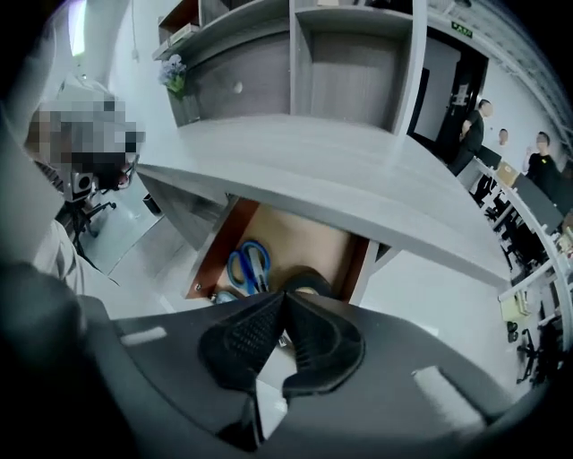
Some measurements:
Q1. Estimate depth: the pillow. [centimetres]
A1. no pillow in view

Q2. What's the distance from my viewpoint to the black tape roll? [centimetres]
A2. 16.2

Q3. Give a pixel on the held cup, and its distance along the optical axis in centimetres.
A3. not in frame

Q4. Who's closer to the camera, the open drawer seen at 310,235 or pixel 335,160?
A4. pixel 335,160

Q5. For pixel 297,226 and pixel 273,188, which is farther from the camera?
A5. pixel 297,226

